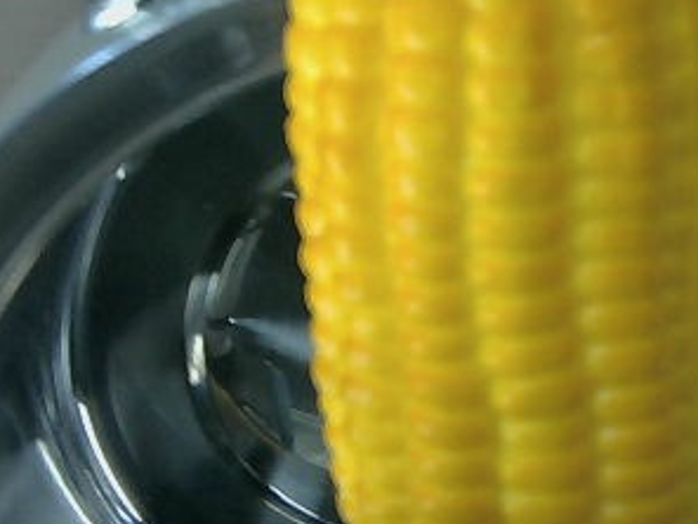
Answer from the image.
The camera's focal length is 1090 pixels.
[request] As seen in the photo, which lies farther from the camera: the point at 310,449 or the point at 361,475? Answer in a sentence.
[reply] Between the point at 310,449 and the point at 361,475, the more distant from the lens is the point at 310,449.
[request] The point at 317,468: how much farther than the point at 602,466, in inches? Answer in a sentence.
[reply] Relative to the camera, the point at 317,468 is deeper than the point at 602,466 by 8.4 inches.
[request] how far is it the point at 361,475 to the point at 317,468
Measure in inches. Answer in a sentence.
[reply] The straight-line distance between the point at 361,475 and the point at 317,468 is 8.1 inches.
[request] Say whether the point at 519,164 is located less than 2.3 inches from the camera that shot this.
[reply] no
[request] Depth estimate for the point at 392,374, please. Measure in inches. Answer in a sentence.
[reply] The z-distance from the camera to the point at 392,374 is 4.0 inches.
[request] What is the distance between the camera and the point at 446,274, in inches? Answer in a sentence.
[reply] Relative to the camera, the point at 446,274 sits at a depth of 3.8 inches.
